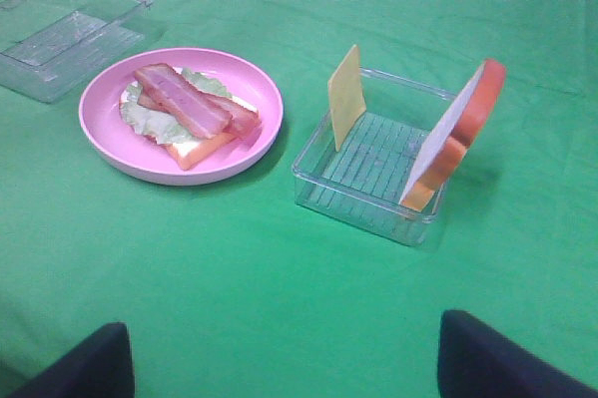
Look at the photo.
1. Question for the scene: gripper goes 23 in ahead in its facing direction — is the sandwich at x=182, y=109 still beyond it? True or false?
False
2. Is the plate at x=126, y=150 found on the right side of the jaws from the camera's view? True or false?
False
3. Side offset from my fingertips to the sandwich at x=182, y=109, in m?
Left 0.087 m
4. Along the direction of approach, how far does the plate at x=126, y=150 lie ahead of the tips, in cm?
39.2 cm
